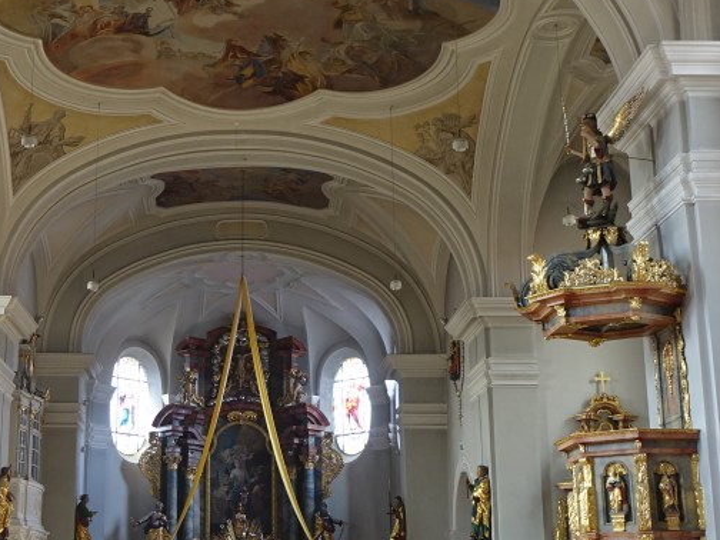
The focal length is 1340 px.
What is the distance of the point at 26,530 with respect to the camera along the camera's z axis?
16553 mm

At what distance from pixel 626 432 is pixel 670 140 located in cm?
204

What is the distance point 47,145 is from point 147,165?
1.48m

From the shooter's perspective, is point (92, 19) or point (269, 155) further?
point (269, 155)

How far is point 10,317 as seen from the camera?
15.6 meters

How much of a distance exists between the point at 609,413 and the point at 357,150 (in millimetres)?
4393

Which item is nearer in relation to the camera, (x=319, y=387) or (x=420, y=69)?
(x=420, y=69)

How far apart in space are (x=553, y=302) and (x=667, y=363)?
996mm

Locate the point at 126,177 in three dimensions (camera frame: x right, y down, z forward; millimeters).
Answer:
(-2958, -1167, 16818)

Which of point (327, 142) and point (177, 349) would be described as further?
point (177, 349)

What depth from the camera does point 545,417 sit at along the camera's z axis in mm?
15338

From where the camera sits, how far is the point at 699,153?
9.08 meters

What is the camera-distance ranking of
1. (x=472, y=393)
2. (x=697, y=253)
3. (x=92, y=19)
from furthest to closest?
1. (x=472, y=393)
2. (x=92, y=19)
3. (x=697, y=253)

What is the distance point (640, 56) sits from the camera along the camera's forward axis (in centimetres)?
963

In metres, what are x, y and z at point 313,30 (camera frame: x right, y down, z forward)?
(-0.50, -2.56, 14.38)

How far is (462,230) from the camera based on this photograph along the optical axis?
16137 millimetres

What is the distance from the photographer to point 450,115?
15503mm

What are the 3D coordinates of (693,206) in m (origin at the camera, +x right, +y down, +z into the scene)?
(2.19, -0.42, 9.07)

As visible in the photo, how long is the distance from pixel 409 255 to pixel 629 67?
10140mm

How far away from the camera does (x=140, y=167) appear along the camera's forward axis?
16.7 metres

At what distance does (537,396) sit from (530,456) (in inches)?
27.4

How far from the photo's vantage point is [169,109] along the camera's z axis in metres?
15.9

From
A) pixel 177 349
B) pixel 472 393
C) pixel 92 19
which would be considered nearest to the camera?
pixel 92 19
